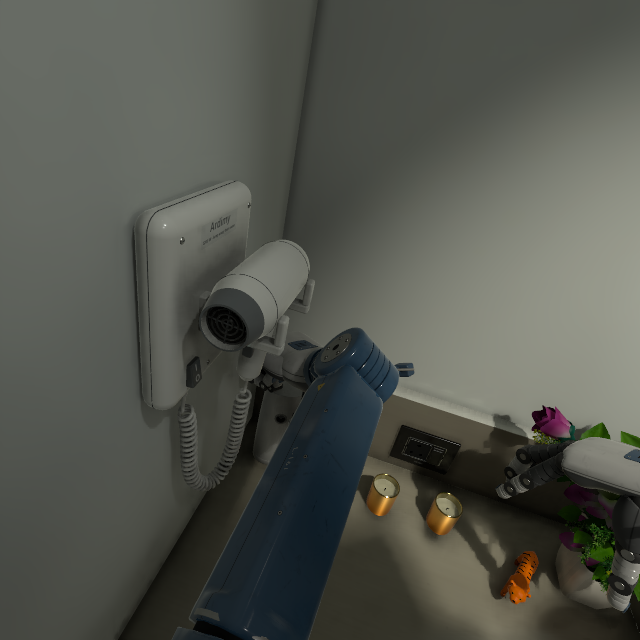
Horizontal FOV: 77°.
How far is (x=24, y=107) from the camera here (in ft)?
0.654

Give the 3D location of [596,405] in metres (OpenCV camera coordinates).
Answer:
(0.485, 0.150, 0.705)

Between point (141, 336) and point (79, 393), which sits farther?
point (141, 336)

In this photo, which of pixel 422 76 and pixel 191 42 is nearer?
pixel 191 42

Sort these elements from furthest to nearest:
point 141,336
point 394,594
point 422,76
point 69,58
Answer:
point 394,594, point 422,76, point 141,336, point 69,58

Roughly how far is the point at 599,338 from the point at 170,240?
669mm

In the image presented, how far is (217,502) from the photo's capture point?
27.77 inches

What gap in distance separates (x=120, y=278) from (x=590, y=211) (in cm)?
61.0

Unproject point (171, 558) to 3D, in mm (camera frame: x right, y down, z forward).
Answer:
(-227, 365, 615)

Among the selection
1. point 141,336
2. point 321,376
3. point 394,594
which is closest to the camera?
point 141,336

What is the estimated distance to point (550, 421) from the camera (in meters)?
0.623

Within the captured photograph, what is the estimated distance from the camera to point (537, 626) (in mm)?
632

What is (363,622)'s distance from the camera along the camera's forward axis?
591 millimetres

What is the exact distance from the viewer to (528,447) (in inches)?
22.70

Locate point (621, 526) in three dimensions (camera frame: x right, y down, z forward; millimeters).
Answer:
(335, 229, 446)

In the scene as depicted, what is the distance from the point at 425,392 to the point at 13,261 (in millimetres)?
699

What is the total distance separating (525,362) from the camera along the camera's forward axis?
70.1 cm

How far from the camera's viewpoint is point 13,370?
0.240 meters

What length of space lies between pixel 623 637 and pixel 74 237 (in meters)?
0.937

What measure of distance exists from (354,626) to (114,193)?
645mm

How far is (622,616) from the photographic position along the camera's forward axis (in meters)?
0.672

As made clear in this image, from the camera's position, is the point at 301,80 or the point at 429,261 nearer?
the point at 301,80

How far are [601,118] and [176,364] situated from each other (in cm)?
59.9
